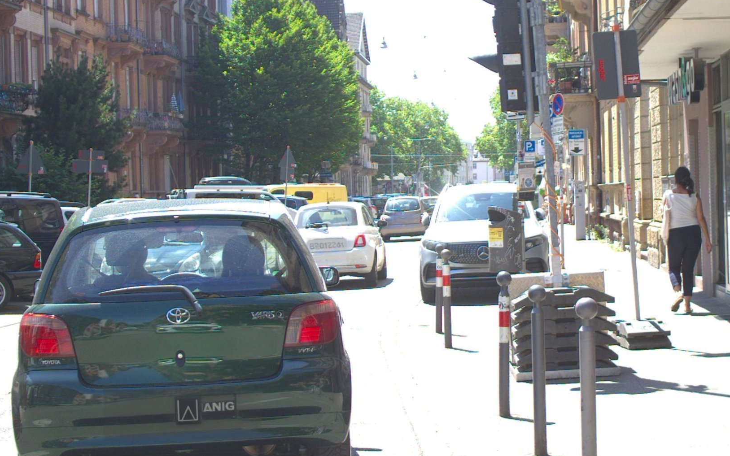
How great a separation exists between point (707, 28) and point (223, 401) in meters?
9.46

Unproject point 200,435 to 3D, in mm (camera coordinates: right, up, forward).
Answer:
(-742, -933, 6951)

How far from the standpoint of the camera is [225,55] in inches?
3134

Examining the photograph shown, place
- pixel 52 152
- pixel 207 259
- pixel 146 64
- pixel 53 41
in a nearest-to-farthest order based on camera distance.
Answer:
pixel 207 259
pixel 52 152
pixel 53 41
pixel 146 64

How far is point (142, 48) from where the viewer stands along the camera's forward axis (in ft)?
244

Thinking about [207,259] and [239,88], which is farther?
[239,88]

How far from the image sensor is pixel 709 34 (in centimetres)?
1573

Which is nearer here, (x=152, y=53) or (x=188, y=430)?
(x=188, y=430)

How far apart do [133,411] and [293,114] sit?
72980 millimetres

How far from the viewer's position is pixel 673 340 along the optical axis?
14500 millimetres

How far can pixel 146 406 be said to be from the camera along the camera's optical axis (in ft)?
22.6

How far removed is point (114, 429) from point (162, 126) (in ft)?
232

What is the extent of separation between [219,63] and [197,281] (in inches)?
2818

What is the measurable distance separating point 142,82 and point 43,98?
1052 inches

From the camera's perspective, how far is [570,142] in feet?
154

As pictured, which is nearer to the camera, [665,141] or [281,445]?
[281,445]

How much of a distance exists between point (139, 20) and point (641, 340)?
6463cm

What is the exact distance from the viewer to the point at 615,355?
532 inches

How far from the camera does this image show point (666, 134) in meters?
22.1

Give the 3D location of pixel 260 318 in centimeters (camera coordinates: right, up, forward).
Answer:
(-48, -41, 701)

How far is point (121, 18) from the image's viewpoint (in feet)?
242

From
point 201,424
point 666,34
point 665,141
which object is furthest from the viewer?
point 665,141

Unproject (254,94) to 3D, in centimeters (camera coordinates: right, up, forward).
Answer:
(-563, 675, 7830)
